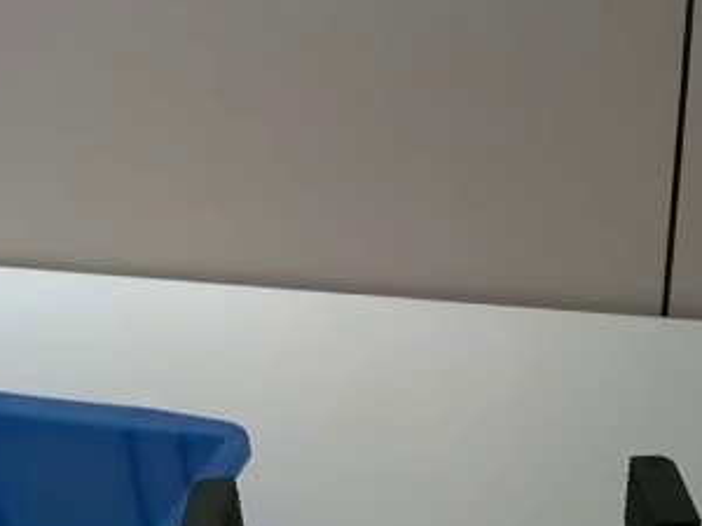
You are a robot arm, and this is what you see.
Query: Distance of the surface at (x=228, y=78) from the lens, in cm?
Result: Approx. 60.1 cm
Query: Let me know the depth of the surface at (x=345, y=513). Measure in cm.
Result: Approx. 42.3 cm
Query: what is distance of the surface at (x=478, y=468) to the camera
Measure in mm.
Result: Approx. 447 mm
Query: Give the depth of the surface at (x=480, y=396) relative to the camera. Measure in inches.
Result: Approx. 19.9 in
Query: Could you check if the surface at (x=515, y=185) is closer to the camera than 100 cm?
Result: Yep
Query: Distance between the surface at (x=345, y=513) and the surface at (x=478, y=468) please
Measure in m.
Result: Approx. 0.070 m
